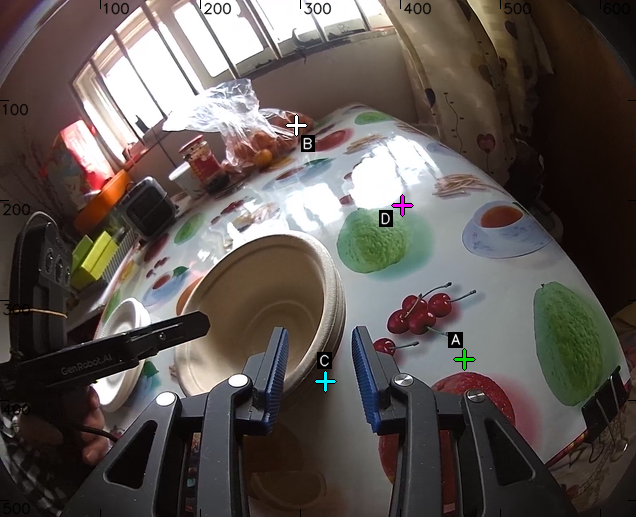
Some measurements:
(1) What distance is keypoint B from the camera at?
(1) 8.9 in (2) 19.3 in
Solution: (2)
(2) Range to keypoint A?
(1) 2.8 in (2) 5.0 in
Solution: (2)
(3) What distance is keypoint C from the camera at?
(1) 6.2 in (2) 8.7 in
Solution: (1)
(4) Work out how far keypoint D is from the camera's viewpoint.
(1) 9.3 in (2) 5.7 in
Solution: (1)
